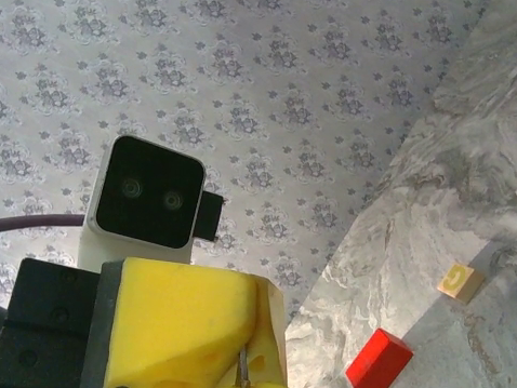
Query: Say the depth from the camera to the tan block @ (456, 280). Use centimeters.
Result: 37.7
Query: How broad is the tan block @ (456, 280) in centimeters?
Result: 3.0
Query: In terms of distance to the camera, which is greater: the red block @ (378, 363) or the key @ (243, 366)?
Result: red block
